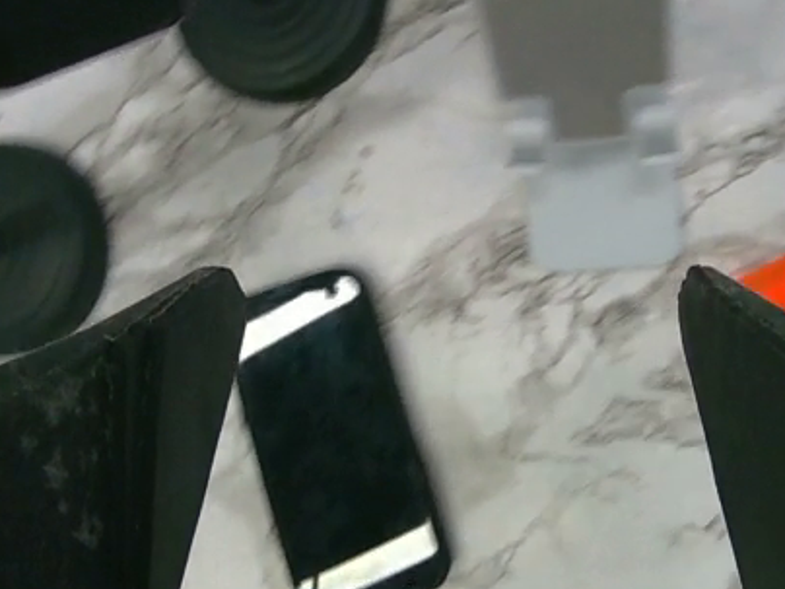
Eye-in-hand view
To bring the phone at (356, 518) to the black clamp stand at (2, 240), should the robot move it toward the left or the right side of the image?
=> left
Suppose the gripper extends 90 millimetres forward. Do the fingertips end up short of the point level with the black clamp stand at (2, 240)? (Y/N)
=> Y
In this photo, which way must the black clamp stand at (2, 240) travel vertically to reach the phone at (356, 518): up or down?
=> down
